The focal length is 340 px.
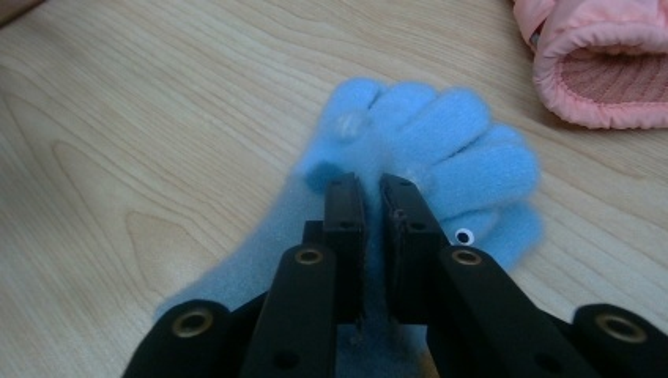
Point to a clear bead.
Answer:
(347, 123)

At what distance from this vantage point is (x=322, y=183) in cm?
10.5

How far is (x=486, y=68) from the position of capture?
15.5cm

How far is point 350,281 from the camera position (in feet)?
0.249

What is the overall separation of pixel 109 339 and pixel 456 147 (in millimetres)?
129

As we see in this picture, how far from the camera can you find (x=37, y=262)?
129mm

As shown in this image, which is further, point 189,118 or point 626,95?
point 189,118

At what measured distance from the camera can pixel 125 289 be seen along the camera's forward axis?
4.79 inches

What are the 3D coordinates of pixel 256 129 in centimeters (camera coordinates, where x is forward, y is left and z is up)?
(14.9, 3.4, 2.6)

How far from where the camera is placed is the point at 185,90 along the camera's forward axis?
164 millimetres

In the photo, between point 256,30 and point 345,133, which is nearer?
point 345,133

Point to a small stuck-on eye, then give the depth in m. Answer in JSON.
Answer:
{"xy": [463, 235], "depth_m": 0.094}

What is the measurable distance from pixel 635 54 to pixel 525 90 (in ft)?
0.124

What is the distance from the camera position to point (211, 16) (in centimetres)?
18.8

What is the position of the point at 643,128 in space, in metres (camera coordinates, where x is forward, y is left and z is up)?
(0.126, -0.115, 0.022)

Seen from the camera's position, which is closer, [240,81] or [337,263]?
[337,263]

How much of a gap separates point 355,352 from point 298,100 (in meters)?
0.111

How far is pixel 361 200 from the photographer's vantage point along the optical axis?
8.8 cm

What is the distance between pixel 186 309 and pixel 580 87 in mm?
141
